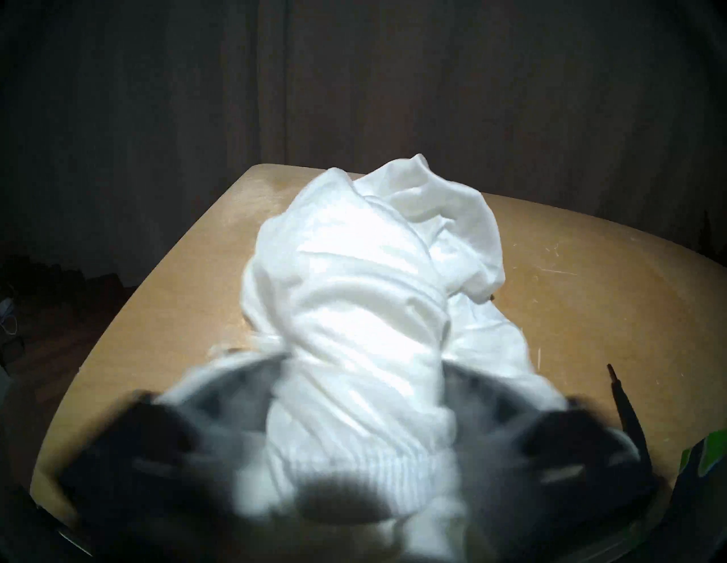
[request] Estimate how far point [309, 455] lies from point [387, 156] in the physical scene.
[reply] 84.9 cm.
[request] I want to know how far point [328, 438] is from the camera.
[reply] 6.7 cm.
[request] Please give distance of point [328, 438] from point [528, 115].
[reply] 96.7 cm.
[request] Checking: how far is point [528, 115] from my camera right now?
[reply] 71.5 cm.
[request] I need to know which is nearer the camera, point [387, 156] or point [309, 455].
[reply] Point [309, 455].
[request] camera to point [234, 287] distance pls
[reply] 15.2 cm.
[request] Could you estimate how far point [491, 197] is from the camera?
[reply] 31.1 cm.
